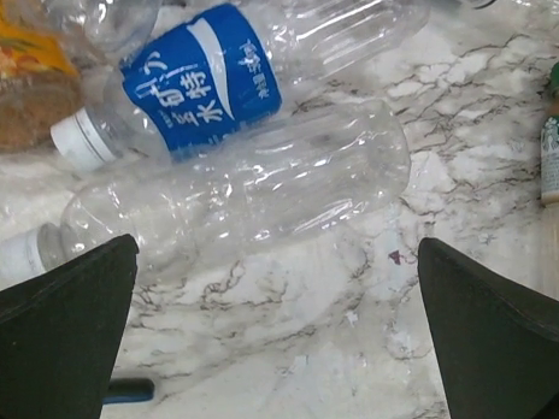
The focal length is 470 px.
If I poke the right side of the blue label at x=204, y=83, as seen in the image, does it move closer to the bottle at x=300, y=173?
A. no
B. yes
A.
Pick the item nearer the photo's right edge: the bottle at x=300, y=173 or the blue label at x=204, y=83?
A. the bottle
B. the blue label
A.
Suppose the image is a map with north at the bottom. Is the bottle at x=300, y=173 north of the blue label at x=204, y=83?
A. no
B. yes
B.
